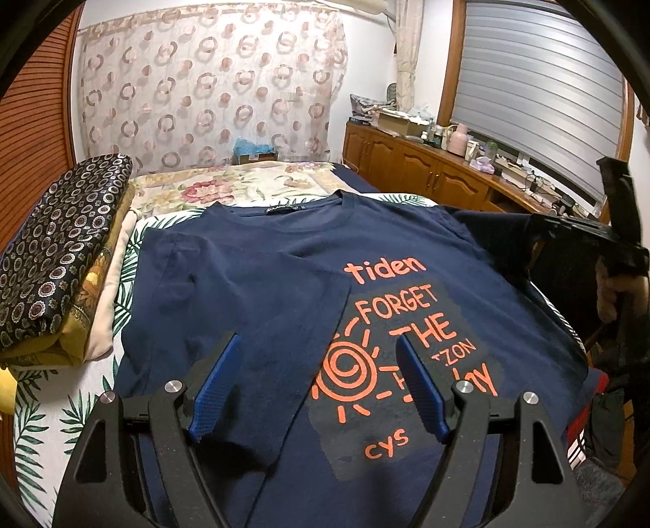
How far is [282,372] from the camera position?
0.165m

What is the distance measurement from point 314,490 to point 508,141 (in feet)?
6.779

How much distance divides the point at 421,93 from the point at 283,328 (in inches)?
95.41

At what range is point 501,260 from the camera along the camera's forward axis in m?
0.317

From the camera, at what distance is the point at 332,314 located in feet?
0.704

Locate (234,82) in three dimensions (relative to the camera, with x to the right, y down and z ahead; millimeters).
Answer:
(-670, -1515, 1480)

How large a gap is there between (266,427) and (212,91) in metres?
2.164

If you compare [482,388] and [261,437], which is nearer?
[261,437]

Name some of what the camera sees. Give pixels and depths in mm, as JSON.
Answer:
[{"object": "wooden cabinet", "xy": [427, 175], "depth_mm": 1474}, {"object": "navy T-shirt", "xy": [284, 276], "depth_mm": 239}, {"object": "floral bedspread", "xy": [228, 187], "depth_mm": 1082}]

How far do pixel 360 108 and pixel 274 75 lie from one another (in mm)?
840

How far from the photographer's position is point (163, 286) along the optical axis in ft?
0.674

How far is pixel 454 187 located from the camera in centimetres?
131.0

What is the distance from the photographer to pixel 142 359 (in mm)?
147

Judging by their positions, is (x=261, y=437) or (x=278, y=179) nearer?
(x=261, y=437)

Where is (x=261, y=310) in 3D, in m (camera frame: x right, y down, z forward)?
(-0.047, 0.029, 0.203)

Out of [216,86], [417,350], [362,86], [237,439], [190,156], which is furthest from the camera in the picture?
[362,86]

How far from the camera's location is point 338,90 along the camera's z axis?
72.57 inches

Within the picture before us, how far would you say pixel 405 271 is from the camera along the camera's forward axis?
0.277m
